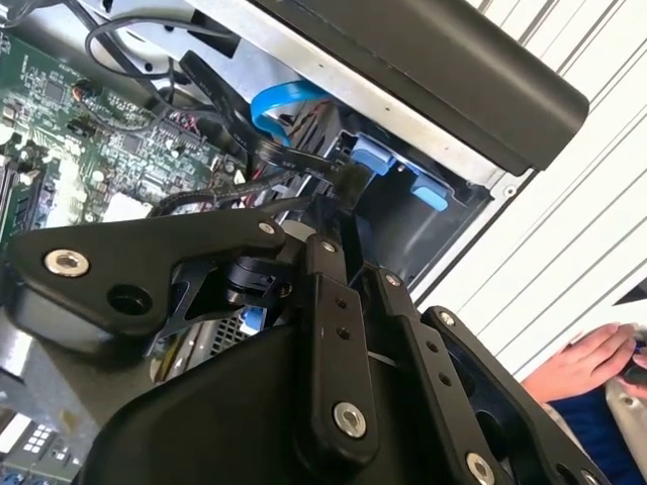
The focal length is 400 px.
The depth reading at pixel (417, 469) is 3 inches.
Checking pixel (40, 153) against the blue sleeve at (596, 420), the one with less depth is pixel (40, 153).
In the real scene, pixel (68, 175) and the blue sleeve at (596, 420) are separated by 33 inches, point to point.
